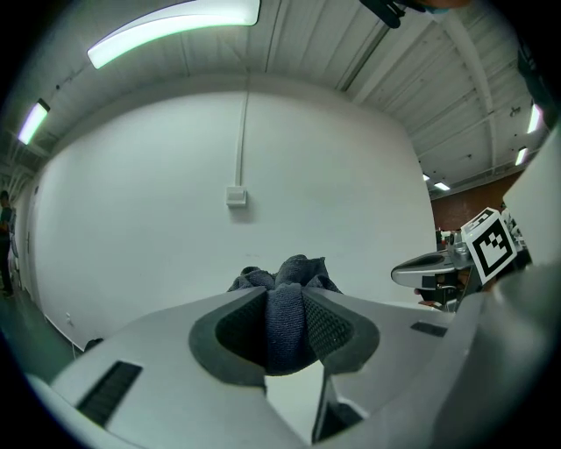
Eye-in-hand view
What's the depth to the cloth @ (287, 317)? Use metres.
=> I'd say 0.084 metres.
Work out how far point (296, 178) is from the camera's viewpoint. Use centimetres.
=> Point (296, 178) sits about 67.9 centimetres away.
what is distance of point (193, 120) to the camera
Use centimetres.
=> Around 60.3 centimetres.
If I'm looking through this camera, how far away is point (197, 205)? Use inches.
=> About 22.0 inches.
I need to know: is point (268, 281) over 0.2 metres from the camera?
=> No
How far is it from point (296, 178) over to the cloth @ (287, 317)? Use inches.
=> 26.5 inches
